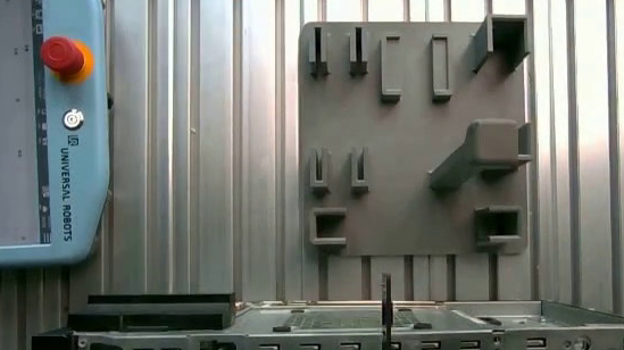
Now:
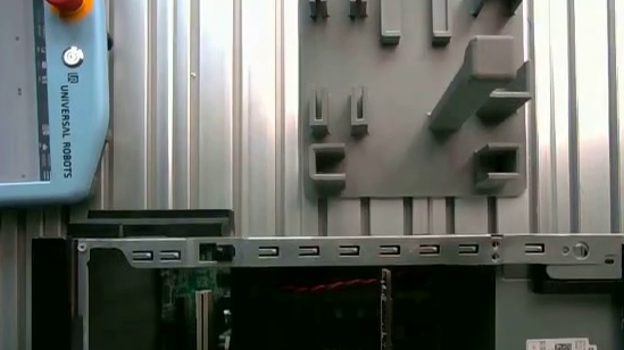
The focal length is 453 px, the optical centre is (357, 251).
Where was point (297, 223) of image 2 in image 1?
[297, 280]
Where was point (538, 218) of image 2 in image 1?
[539, 273]
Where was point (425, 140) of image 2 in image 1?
[426, 198]
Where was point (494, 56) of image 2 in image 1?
[496, 141]
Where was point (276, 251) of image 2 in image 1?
[277, 349]
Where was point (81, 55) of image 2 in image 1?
[81, 117]
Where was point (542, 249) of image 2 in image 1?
[544, 343]
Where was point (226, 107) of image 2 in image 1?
[226, 164]
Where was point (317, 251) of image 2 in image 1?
[318, 349]
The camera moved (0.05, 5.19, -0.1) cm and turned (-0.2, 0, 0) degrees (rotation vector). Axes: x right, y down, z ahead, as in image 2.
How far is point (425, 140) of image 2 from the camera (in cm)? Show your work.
Match in image 1: (426, 198)
Lens distortion: small
Without the rotation = (426, 198) rotated by (0.2, 0, 0) degrees = (426, 196)
Shift in y = 196 - 140 = 56 px
Pixels from centre = 196 - 251 = -55 px
Depth = (focal length * move down - pixels from centre * move ahead) / shift = (453 * 5.19 - (-55) * (-0.1)) / 56 = (2351.07 - 5.5) / 56 = 2345.57 / 56 = 41.9 cm
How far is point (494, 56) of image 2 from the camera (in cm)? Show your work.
Match in image 1: (496, 141)
Lens distortion: small
Without the rotation = (496, 141) rotated by (0.2, 0, 0) degrees = (496, 139)
Shift in y = 139 - 56 = 83 px
Pixels from centre = 139 - 251 = -112 px
Depth = (focal length * move down - pixels from centre * move ahead) / shift = (453 * 5.19 - (-112) * (-0.1)) / 83 = (2351.07 - 11.2) / 83 = 2339.87 / 83 = 28.2 cm
